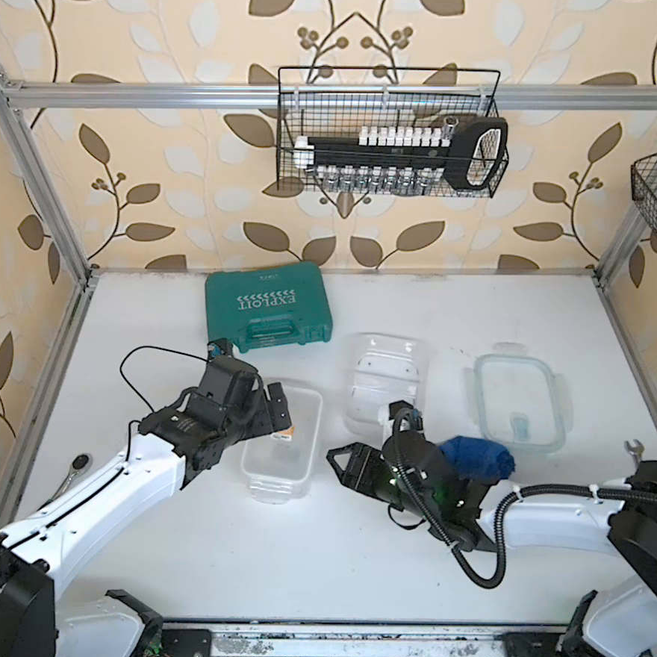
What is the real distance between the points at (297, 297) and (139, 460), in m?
0.61
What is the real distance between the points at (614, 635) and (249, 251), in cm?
93.0
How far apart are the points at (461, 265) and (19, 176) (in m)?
0.94
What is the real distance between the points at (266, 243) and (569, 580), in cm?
83.9
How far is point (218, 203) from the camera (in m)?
1.13
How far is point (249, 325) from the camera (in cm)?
107.6
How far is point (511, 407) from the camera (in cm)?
100.1
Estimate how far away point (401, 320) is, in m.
1.16
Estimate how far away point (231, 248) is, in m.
1.22
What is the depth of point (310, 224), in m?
1.17
